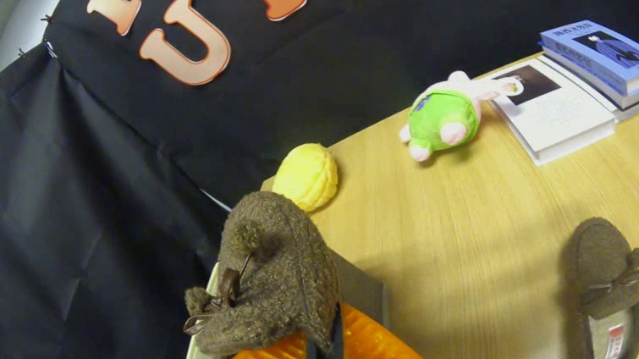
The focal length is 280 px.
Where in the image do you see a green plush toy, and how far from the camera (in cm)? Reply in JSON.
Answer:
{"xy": [446, 117], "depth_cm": 37.3}

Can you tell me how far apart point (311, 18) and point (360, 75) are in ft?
0.705

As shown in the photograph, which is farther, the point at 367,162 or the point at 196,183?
the point at 196,183

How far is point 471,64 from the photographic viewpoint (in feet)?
1.849

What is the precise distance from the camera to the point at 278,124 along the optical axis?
82.3cm

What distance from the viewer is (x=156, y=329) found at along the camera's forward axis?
0.662m

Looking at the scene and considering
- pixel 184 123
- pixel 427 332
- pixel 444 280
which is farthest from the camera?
pixel 184 123

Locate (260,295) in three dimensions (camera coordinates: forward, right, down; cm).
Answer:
(11.7, -2.8, 6.2)

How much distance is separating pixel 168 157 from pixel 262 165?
1.259 feet

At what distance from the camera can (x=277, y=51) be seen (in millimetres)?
653

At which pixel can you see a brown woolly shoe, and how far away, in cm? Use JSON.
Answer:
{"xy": [272, 272], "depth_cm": 12.7}

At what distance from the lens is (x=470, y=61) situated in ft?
1.830

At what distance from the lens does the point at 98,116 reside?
811 mm

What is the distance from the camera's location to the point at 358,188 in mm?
559

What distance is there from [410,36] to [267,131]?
529 millimetres

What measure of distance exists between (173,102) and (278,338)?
3.138 feet

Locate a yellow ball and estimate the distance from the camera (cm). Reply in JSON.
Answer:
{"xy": [306, 175], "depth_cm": 55.2}

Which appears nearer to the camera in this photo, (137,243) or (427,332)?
(427,332)

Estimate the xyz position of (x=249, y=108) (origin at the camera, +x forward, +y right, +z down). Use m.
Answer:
(0.803, -0.214, -0.247)

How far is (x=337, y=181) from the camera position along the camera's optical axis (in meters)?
0.621
